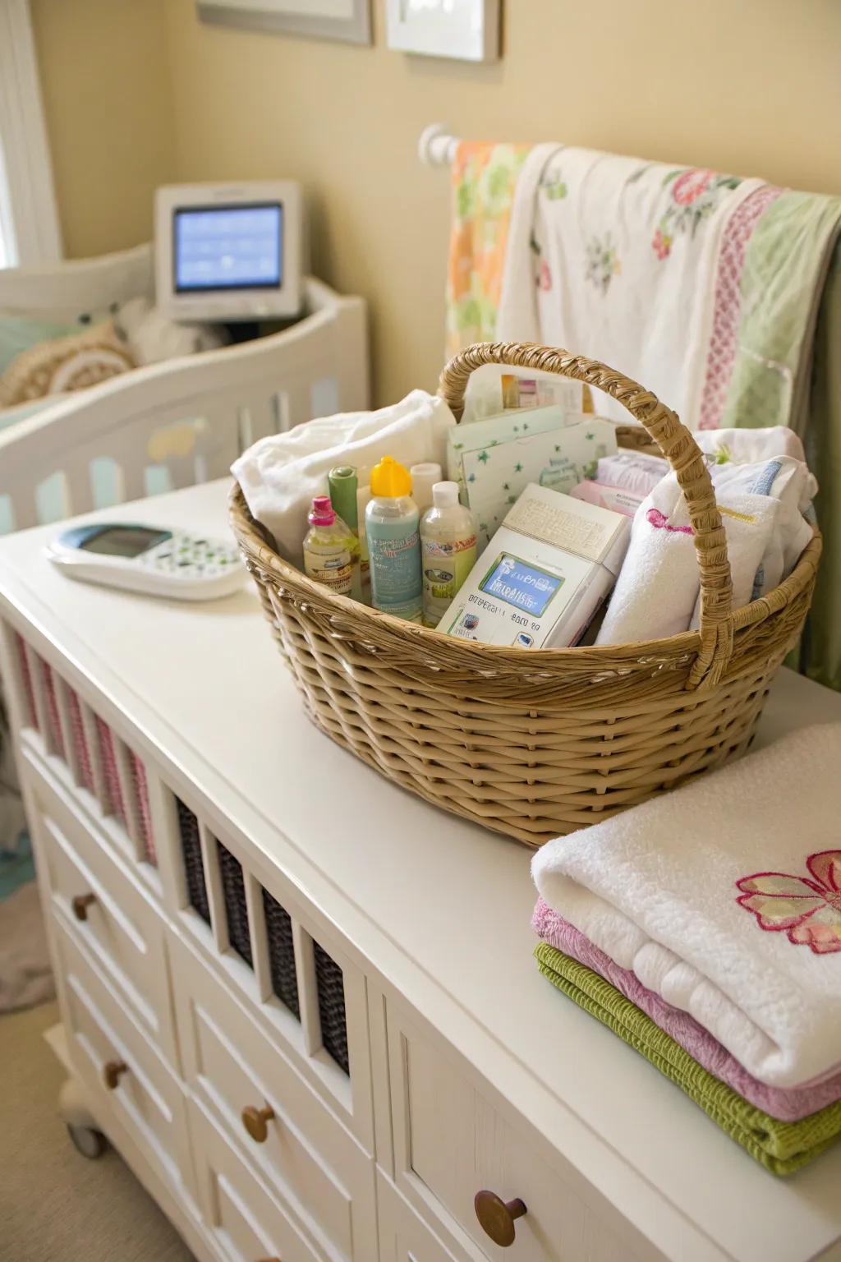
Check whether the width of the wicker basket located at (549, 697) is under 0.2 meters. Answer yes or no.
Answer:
No.
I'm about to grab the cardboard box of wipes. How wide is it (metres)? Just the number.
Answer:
0.11
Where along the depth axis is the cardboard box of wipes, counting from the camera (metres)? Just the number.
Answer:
1.48
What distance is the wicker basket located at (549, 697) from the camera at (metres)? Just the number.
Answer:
1.38
